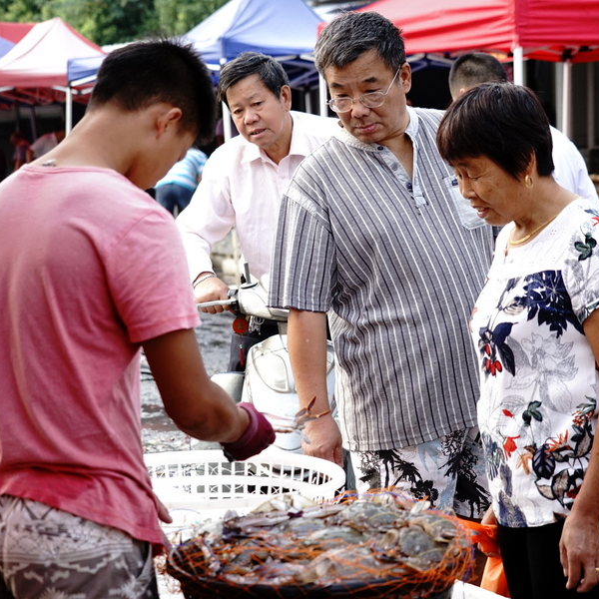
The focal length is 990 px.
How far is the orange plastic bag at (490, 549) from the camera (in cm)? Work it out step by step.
Endpoints: (477, 522), (500, 595)
Real size ~ 19.5 cm
Apparent size = sqrt((500 - 477)**2 + (595 - 522)**2) = 77 px
Depth = focal length * real size / apparent size = 990 * 19.5 / 77 = 250.7 cm
